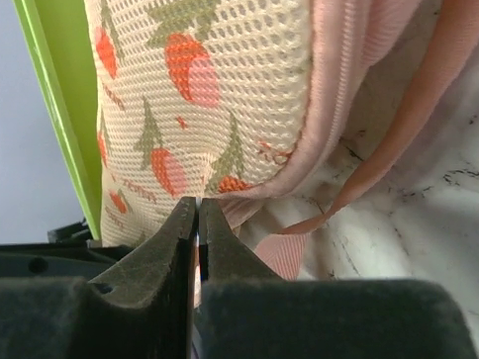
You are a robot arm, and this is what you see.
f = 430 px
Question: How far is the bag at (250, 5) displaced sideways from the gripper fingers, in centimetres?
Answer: 1.4 cm to the right

